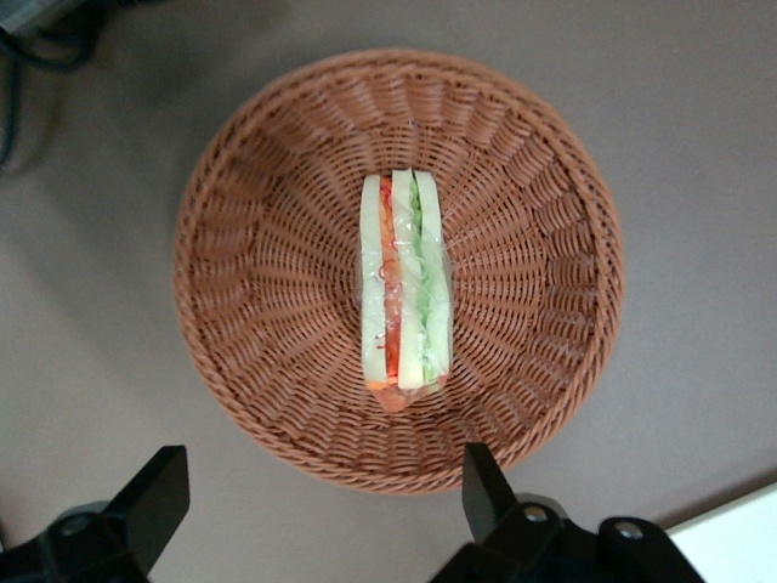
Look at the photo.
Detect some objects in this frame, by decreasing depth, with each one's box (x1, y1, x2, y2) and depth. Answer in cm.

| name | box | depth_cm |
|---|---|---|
| brown wicker basket | [174, 50, 623, 493] | 34.7 |
| wrapped sandwich | [359, 170, 452, 412] | 25.0 |

